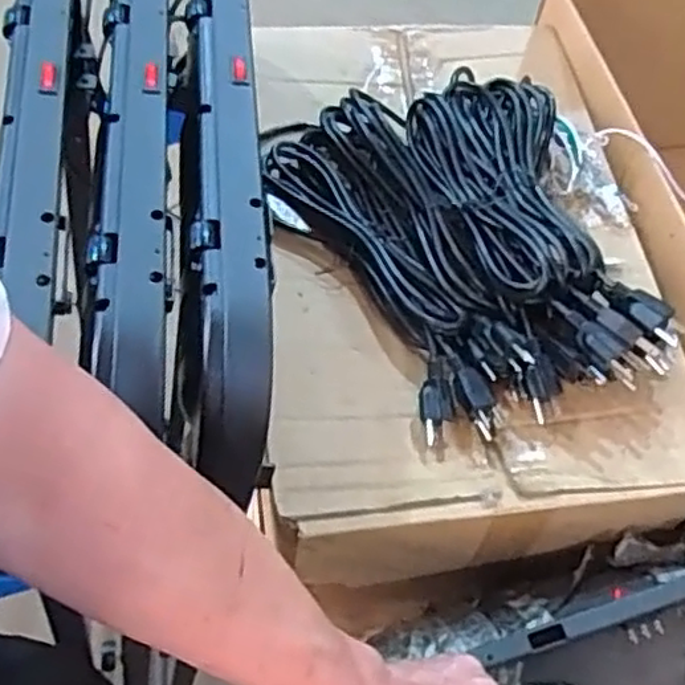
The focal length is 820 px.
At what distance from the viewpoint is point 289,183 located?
730mm

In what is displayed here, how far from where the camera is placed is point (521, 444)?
641 mm

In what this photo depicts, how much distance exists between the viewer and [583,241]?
2.198 feet

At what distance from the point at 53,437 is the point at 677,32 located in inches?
37.24

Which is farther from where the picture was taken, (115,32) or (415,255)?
(415,255)

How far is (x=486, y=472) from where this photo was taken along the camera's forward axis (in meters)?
0.625

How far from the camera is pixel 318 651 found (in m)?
0.469

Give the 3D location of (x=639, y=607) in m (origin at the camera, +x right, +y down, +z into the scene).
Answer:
(0.210, 0.187, 0.590)

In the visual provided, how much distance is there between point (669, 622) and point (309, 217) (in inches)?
16.72

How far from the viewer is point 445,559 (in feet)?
2.166

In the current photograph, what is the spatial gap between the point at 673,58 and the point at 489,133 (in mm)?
476

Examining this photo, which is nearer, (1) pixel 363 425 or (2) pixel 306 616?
(2) pixel 306 616

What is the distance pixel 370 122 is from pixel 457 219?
0.447 ft

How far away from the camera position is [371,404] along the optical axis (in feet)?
2.129

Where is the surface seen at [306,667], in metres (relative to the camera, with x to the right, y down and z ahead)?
(-0.019, 0.177, 0.460)

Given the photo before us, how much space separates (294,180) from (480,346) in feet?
0.733

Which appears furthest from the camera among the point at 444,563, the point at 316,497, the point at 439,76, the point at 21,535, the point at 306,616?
the point at 439,76

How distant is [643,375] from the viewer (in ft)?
2.181

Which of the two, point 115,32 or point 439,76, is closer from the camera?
point 115,32

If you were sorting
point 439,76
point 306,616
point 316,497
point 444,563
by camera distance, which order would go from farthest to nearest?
point 439,76, point 444,563, point 316,497, point 306,616

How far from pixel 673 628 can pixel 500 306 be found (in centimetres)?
27.3

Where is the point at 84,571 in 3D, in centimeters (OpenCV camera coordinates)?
(-12.5, 11.0, 40.5)

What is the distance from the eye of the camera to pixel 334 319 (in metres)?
0.687
